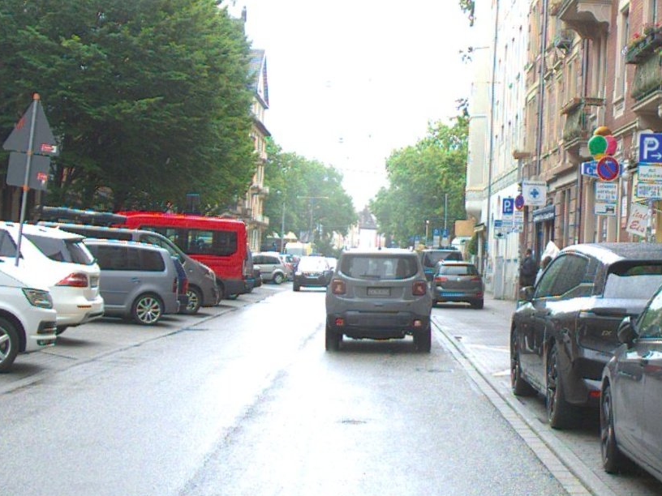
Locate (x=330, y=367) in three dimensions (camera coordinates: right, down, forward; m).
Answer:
(0.00, 1.58, 18.12)

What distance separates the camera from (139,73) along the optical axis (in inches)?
1591

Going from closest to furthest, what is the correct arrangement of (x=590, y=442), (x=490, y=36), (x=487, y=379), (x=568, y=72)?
(x=590, y=442) < (x=487, y=379) < (x=568, y=72) < (x=490, y=36)

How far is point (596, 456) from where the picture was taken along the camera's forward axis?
33.5 ft

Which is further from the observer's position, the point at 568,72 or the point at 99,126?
the point at 99,126

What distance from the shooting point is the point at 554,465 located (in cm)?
982

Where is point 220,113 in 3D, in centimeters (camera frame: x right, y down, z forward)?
(-407, -472, 4865)

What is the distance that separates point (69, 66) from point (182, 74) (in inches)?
137

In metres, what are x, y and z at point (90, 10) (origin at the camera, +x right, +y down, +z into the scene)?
(-7.57, -7.12, 41.81)

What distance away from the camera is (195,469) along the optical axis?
31.2ft

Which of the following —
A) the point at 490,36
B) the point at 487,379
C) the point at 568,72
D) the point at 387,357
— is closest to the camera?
the point at 487,379

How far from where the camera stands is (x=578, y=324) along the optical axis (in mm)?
11380

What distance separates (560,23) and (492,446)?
29.8 m

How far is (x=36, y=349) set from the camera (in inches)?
642

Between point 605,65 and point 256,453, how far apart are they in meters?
25.8

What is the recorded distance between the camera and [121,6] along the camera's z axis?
40367mm

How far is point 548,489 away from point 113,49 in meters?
33.1

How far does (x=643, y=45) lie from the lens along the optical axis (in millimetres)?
24645

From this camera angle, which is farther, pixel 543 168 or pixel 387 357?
pixel 543 168

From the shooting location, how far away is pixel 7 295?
16.1 m

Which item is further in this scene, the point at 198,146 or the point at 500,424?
the point at 198,146

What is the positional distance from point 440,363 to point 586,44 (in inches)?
775

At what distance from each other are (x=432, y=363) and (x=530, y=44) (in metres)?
32.7
